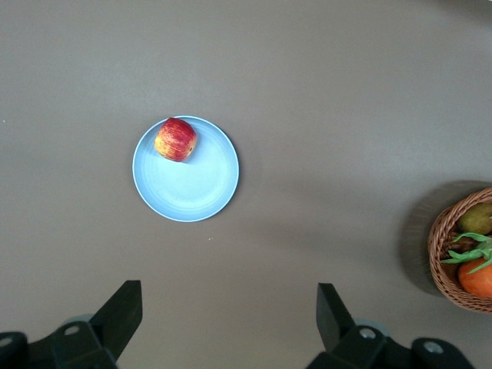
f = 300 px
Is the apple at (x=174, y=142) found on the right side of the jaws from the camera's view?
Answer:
No.
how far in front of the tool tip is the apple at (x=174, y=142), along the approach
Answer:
I'd say 35.1 centimetres.
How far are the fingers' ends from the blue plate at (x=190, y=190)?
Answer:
About 43.6 centimetres.
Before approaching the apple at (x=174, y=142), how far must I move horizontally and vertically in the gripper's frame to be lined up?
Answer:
It's 11.5 centimetres to the left and 10.8 centimetres up.
